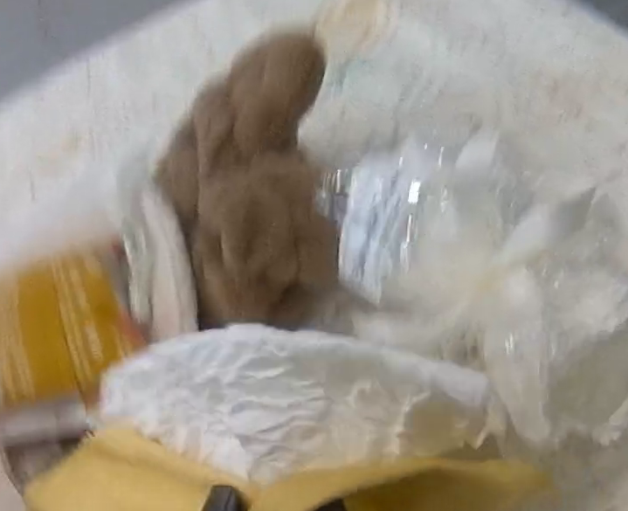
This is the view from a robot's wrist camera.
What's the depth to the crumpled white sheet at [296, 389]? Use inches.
5.0 inches

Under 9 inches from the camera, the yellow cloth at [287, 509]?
yes

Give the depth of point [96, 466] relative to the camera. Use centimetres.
13.9 centimetres

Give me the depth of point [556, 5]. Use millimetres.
358 millimetres

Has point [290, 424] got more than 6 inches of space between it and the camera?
no

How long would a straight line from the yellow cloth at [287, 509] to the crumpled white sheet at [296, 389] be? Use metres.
0.029 metres

